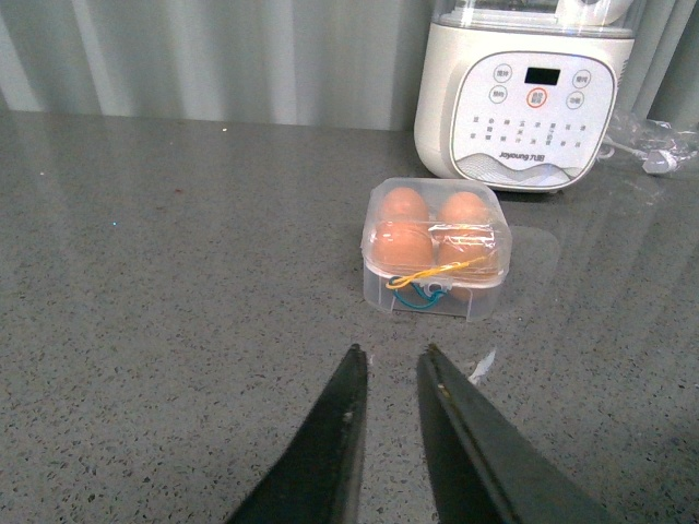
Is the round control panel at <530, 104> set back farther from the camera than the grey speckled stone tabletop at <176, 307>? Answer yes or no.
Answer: Yes
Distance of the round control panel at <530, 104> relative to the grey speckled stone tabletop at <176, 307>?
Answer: 36.9 cm
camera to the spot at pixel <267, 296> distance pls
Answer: 32.1 cm
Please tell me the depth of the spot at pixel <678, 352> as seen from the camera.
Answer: 29.0 cm
